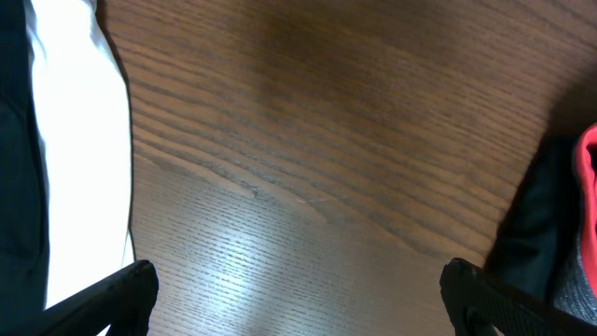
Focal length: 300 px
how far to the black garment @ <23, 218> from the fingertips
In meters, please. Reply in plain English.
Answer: Around 0.232m, I'd say.
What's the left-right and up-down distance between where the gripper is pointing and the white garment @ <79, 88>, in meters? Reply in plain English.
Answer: Move 0.155m to the left and 0.030m up.
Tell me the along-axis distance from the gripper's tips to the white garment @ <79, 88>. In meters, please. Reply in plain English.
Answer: The white garment @ <79, 88>: 0.143m.
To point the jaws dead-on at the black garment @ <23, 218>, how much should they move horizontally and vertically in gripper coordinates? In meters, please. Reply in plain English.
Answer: It's 0.199m to the left and 0.055m down.
